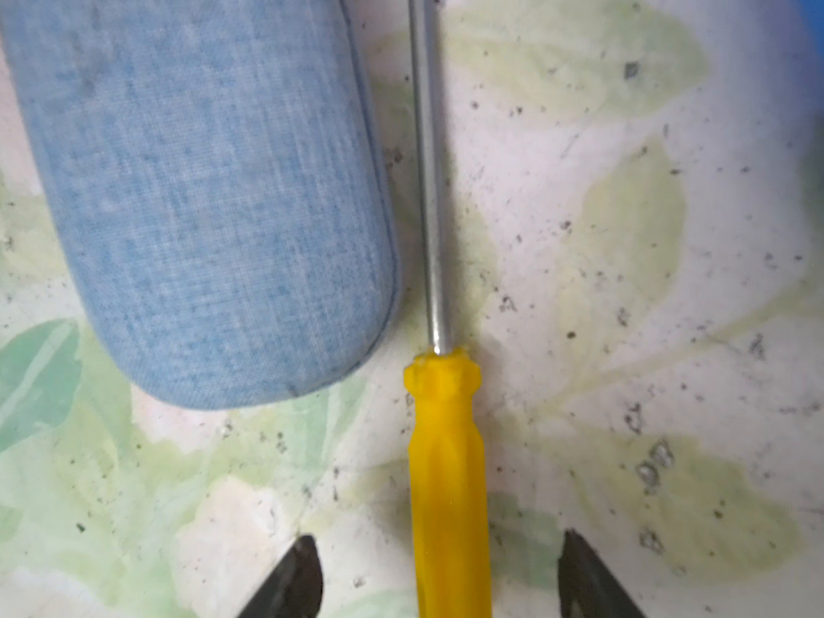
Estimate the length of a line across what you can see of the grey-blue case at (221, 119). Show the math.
Physical span ≈ 5.9 cm
Edge pixels: (36, 161), (363, 87)
Apparent span = √((363 − 36)² + (161 − 87)²) = 335 px
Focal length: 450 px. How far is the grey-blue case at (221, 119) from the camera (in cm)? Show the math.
Depth = focal length × physical span ÷ apparent span = 450 × 5.9 ÷ 335 = 7.9 cm
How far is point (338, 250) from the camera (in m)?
0.081
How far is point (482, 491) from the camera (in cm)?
10.0
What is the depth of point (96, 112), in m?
0.075
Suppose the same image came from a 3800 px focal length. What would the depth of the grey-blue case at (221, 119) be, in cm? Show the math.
Depth = focal length × physical span ÷ apparent span = 3800 × 5.9 ÷ 335 = 66.9 cm
